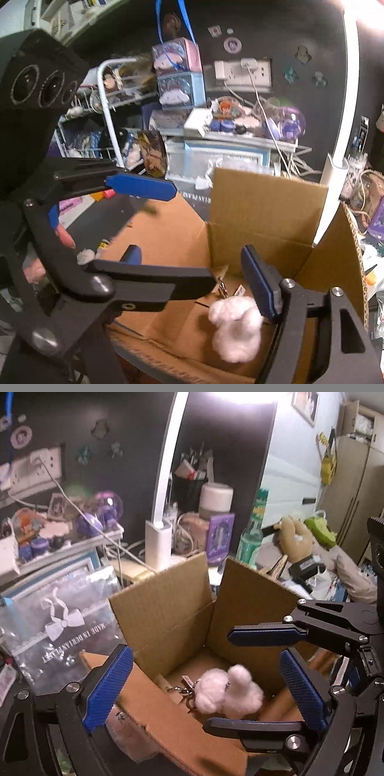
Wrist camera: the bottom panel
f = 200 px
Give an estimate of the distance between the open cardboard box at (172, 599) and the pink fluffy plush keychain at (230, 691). ~13.3 centimeters.
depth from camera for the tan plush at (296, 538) ~90.6 centimeters.
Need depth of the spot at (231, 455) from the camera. ~47.7 centimeters.
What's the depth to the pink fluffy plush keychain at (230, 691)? ~21.4 centimeters.
